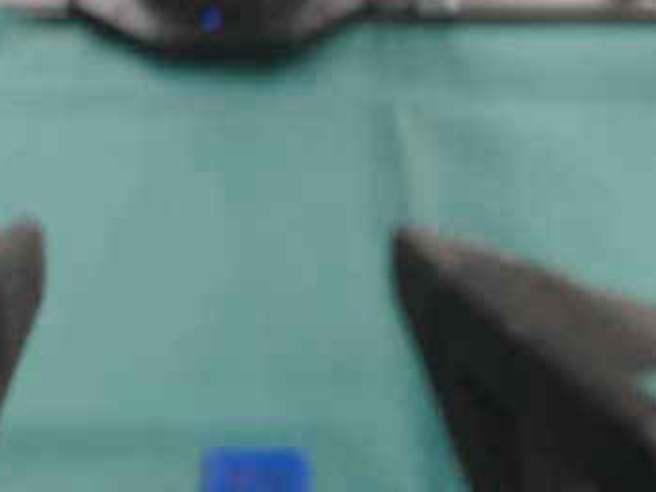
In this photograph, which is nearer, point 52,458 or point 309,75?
point 52,458

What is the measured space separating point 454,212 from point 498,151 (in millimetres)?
63

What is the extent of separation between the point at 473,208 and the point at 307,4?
0.199 metres

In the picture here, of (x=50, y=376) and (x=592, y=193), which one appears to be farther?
(x=592, y=193)

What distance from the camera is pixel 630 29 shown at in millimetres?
787

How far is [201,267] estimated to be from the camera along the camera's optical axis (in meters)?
0.584

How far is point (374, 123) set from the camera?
2.265ft

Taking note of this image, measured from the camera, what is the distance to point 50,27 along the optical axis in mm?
754

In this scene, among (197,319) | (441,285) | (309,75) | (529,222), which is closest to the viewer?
(441,285)

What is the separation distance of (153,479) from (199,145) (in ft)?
0.770

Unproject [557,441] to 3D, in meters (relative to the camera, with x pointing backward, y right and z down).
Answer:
(-0.125, 0.023, 0.019)

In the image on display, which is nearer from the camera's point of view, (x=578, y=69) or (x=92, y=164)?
(x=92, y=164)

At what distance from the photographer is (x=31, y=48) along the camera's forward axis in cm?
73.5

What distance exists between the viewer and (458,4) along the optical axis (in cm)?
78.3

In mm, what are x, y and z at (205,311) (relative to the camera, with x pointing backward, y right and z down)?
(-561, -57, 31)

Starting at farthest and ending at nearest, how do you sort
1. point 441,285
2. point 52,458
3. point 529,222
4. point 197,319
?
point 529,222 → point 197,319 → point 52,458 → point 441,285

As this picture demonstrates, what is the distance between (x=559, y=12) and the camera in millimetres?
787

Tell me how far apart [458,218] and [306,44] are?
0.578ft

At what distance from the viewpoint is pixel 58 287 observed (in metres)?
0.567

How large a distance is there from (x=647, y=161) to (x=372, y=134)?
148 millimetres

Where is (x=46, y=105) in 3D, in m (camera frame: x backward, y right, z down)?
(-0.687, -0.162, -0.081)

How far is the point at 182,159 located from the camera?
0.653 metres

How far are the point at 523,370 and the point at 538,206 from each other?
513mm
